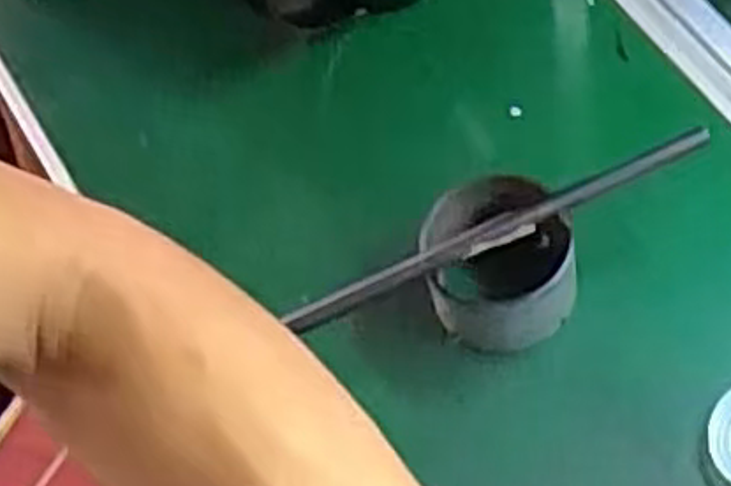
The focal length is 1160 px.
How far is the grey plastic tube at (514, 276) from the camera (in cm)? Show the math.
Endpoints: (496, 175), (497, 356)
Actual size ≈ 9.0 cm
Apparent size = √((497 − 496)² + (356 − 175)²) = 181 px
Distance from the camera = focal length × actual size / apparent size = 1160 × 9.0 / 181 = 57.7 cm
